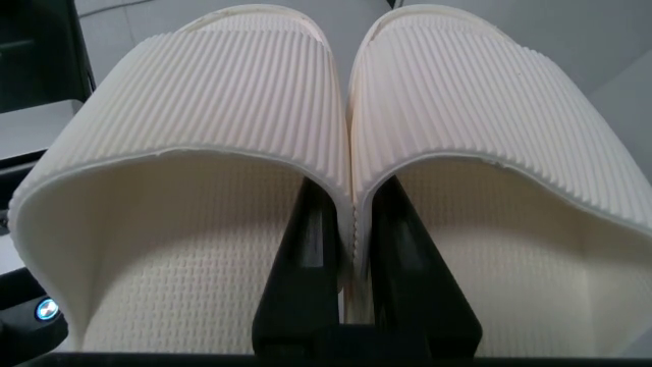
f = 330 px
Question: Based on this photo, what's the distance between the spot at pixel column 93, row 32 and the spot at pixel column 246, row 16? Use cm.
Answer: 90.8

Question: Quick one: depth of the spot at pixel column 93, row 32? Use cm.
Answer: 83.6

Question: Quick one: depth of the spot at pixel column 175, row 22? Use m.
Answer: 0.863

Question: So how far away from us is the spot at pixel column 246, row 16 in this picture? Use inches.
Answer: 6.7

